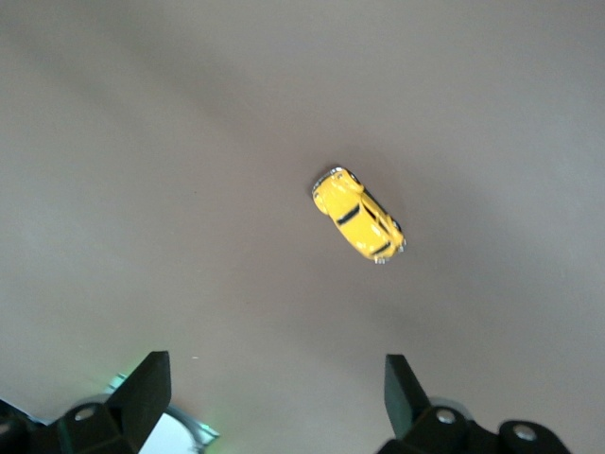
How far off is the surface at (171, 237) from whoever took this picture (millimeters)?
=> About 433 mm.
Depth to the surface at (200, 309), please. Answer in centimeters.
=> Approximately 47.7 cm.
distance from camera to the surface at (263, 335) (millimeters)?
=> The depth is 480 mm.
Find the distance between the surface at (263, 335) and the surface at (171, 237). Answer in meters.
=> Close to 0.172 m.
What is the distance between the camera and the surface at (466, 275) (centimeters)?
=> Maybe 39.8 cm.
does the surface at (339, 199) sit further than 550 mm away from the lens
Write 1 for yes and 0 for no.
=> 0
